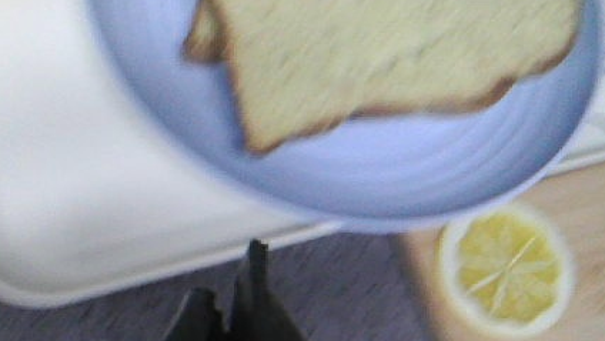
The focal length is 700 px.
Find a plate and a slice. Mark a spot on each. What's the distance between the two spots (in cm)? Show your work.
Plate: at (401, 173), depth ≈ 29.4 cm
Slice: at (505, 268), depth ≈ 28.3 cm
Difference in the image plane ≈ 5.5 cm
Depth difference = 29.4 - 28.3 = 1.1 cm
Total distance = √(difference in the image plane² + depth difference²) = √(5.5² + 1.1²) = 5.6 cm
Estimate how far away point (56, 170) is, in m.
0.284
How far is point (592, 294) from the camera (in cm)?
29.0
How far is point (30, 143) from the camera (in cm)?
28.5
